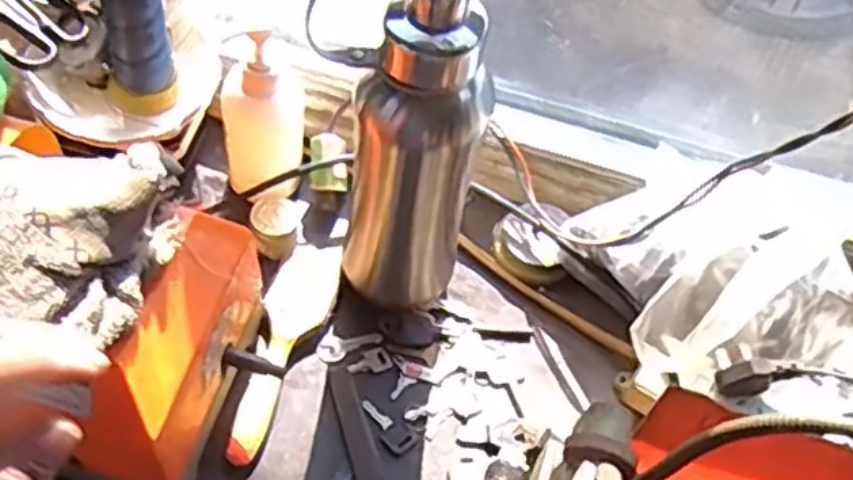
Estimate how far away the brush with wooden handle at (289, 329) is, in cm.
60.3
